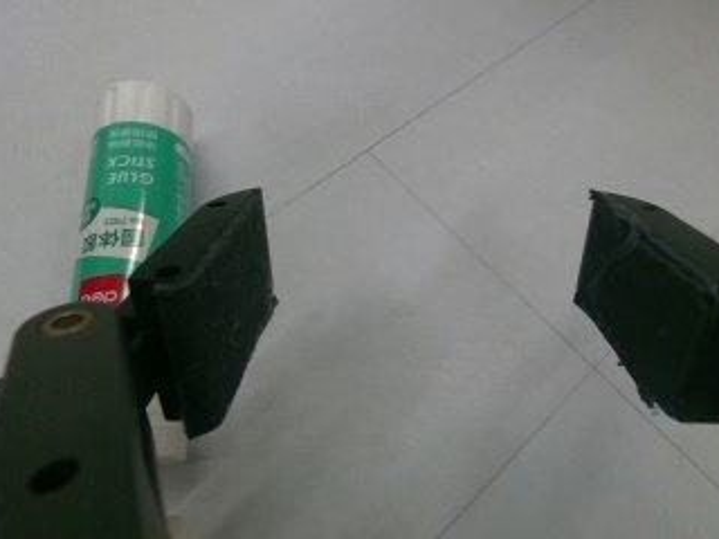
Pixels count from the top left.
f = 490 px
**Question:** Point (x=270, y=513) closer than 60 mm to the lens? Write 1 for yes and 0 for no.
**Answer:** 0

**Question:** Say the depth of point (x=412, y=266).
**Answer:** Roughly 137 mm.

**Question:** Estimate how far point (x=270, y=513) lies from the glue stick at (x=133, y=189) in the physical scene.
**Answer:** Somewhere around 81 mm.

